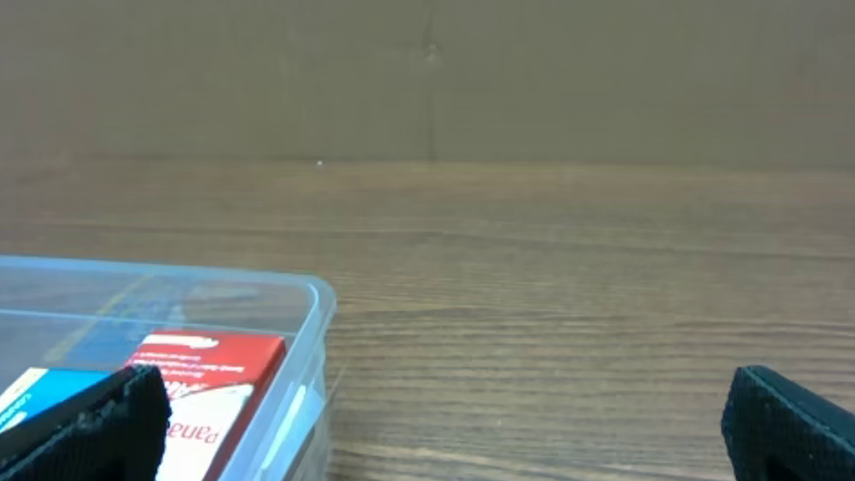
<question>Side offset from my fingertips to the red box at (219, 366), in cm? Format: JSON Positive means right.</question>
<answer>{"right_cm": -9.7}</answer>
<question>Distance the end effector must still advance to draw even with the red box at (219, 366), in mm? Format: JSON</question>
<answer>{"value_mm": 129}</answer>
